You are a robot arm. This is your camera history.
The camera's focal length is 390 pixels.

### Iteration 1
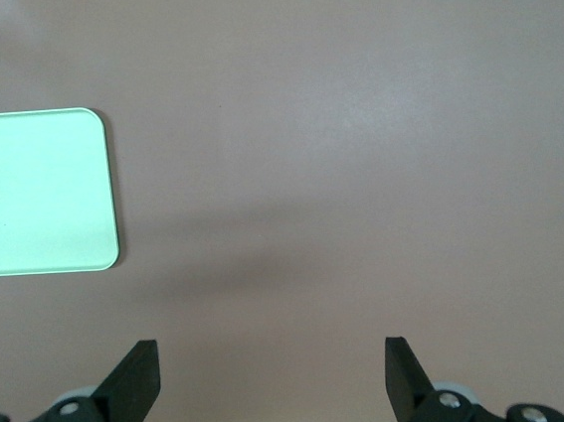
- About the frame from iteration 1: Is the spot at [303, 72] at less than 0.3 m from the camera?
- No

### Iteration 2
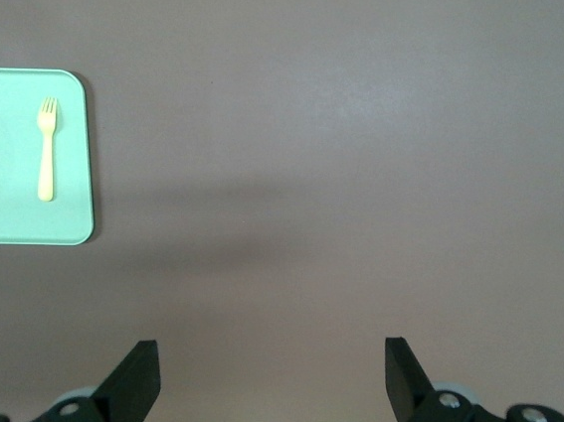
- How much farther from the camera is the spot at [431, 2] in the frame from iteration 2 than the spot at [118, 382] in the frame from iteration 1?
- 0.416 m
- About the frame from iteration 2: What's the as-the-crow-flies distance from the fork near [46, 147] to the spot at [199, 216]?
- 0.251 m
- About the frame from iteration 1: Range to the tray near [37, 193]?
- 0.642 m
